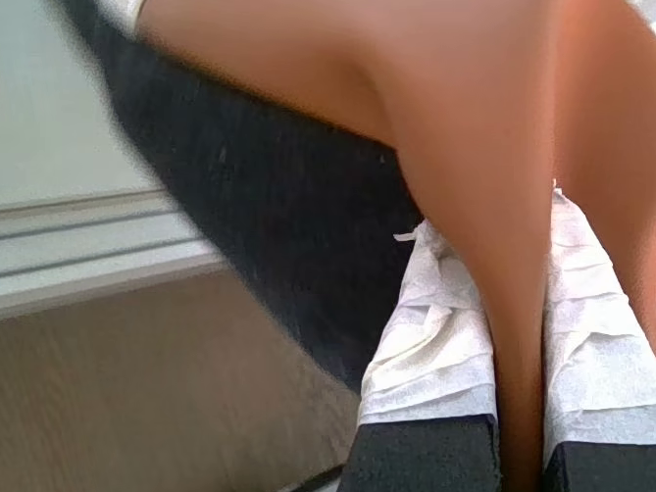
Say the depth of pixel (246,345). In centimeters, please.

about 93.7 cm

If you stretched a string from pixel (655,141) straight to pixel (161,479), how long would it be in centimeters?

about 79.7 cm

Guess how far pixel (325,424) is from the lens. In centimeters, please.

about 94.6 cm

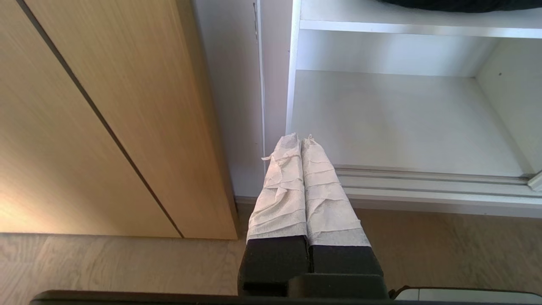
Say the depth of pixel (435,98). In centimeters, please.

about 105.4 cm

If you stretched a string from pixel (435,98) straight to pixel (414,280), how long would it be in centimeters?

about 68.9 cm

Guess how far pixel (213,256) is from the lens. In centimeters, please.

about 75.7 cm

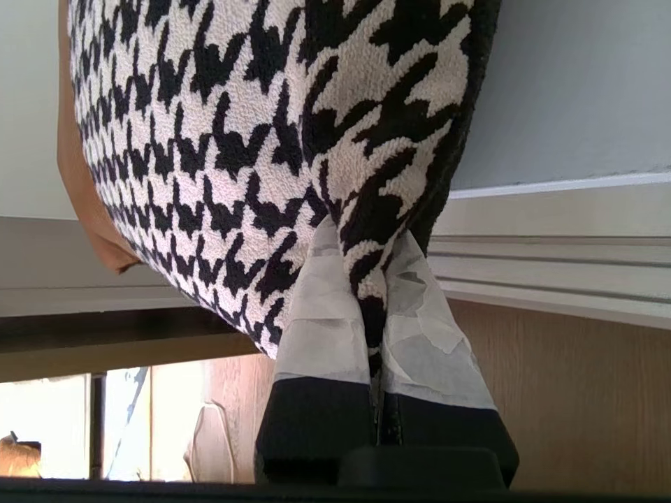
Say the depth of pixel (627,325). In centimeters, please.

about 60.3 cm

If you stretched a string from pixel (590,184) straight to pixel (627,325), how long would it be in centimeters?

about 19.7 cm

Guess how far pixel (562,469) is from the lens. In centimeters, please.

about 66.3 cm

